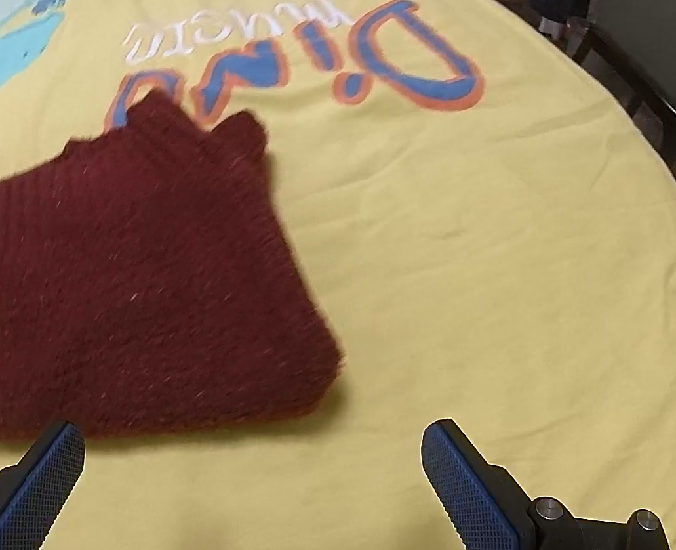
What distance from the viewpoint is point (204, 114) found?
0.301 meters

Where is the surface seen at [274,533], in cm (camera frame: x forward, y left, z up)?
(16.1, 2.5, -12.1)

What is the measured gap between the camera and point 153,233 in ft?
0.710

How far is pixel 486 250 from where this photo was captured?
245 mm

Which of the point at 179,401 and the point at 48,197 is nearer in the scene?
the point at 179,401

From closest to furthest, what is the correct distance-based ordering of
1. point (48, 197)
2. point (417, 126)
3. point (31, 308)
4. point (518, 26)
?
point (31, 308) → point (48, 197) → point (417, 126) → point (518, 26)

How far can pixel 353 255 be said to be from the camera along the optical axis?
23.9 centimetres

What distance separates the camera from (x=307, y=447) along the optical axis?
0.603 ft

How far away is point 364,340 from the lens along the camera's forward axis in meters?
0.213

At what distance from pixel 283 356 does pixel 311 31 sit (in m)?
0.358

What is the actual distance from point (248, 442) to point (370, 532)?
0.249 ft

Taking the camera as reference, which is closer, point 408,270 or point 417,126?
point 408,270

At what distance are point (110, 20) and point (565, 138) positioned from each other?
0.589 metres

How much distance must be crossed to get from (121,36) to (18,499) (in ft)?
1.745

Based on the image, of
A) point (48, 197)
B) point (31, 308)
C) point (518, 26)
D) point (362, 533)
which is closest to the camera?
point (362, 533)

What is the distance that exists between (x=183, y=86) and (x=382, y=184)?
0.676ft

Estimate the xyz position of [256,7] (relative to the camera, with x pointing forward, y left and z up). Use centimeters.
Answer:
(42.7, 8.5, 34.3)

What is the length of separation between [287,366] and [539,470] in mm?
149

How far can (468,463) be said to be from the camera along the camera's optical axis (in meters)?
0.087

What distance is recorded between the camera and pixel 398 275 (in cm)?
23.3

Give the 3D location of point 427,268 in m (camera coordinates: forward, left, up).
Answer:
(0.236, -0.053, 0.004)

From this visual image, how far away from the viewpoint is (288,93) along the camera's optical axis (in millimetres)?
309

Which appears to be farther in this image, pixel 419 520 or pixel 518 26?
pixel 518 26
